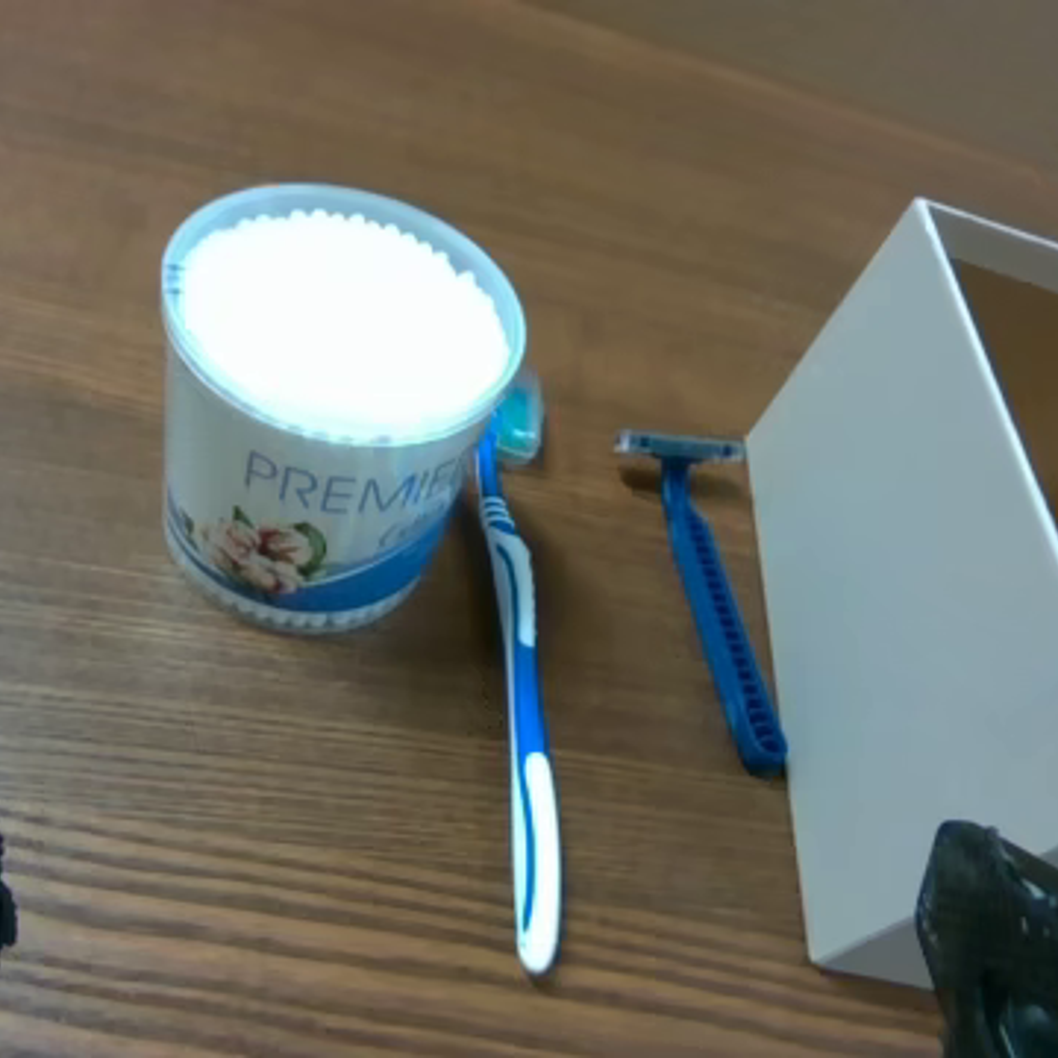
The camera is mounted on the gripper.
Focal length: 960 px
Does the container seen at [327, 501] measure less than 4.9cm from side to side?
No
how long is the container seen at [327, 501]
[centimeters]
I'd put the container seen at [327, 501] at 10.8cm.
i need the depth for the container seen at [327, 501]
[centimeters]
20.6cm, roughly.
